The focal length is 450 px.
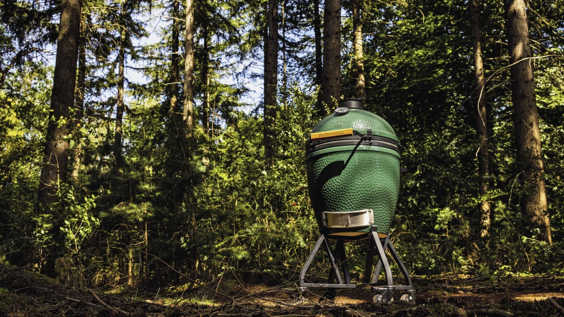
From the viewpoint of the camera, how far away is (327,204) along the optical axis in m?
4.55

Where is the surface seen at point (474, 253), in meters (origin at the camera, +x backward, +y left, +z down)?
(-7.44, -3.18, 1.56)

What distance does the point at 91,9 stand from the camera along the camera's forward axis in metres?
11.7

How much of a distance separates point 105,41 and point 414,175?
9241mm

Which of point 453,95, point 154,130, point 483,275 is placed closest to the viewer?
point 483,275

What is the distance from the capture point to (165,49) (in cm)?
1830

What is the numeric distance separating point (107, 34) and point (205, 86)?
9.84 ft

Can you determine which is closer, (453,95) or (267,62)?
(267,62)

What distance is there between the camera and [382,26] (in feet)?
52.1

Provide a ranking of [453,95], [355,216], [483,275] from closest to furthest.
[355,216] → [483,275] → [453,95]

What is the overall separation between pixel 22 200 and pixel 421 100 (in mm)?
12208

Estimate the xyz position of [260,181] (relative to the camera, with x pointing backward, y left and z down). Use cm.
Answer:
(-738, 35, 37)

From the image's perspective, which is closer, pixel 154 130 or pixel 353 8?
pixel 154 130

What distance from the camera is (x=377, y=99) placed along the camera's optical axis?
625 inches

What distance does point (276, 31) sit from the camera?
464 inches

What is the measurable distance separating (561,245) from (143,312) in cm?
638

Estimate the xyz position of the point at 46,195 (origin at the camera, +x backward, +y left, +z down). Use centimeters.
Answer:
(-797, 416, 65)

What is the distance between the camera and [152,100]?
49.9 feet

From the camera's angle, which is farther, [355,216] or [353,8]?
[353,8]

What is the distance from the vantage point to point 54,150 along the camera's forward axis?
26.7 ft

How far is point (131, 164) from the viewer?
25.1 ft

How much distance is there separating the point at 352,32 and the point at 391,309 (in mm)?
13219

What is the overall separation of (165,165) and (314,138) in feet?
10.6
